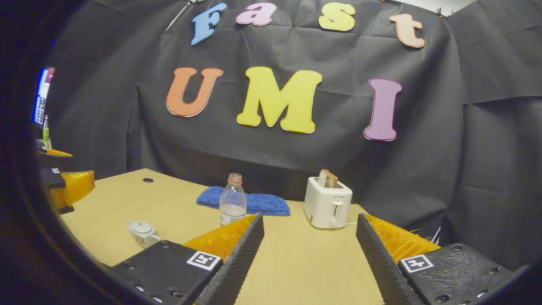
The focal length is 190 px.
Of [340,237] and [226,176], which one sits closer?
[340,237]

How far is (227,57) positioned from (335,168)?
816 mm

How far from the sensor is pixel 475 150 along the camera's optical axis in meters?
0.387

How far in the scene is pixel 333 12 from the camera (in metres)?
0.698

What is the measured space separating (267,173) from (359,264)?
0.541m

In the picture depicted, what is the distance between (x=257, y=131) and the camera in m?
0.804

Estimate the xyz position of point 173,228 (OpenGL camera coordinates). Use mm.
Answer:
(-308, -261, -471)

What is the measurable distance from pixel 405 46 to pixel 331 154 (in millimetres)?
704

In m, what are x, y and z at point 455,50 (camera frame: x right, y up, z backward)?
(0.883, 0.565, -0.442)

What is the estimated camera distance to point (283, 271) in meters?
0.355

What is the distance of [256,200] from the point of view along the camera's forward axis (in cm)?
73.2

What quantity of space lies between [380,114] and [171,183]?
3.296ft

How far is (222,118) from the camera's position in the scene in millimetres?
845

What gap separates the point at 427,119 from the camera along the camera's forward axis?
0.568 metres

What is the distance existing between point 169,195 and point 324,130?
2.373ft

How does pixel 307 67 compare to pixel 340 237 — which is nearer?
pixel 340 237

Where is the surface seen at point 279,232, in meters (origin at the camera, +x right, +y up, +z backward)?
(0.014, -0.288, -0.551)

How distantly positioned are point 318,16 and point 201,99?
77.9 centimetres

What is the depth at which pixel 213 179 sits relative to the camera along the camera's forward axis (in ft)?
2.864

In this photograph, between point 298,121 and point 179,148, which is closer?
point 298,121

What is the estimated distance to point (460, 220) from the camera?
402 millimetres
